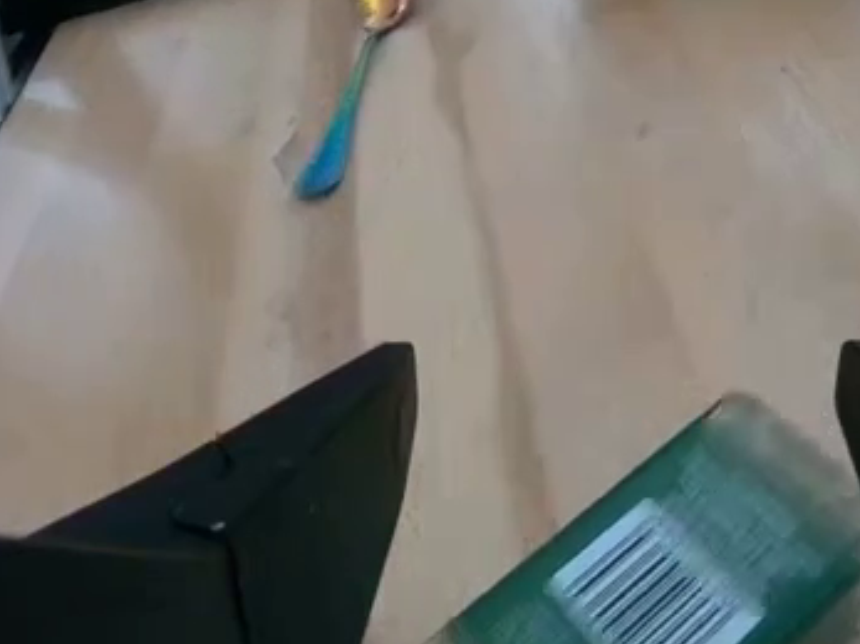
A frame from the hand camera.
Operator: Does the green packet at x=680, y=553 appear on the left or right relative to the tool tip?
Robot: I'm going with right.
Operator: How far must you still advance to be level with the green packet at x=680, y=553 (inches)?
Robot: Roughly 0.6 inches.
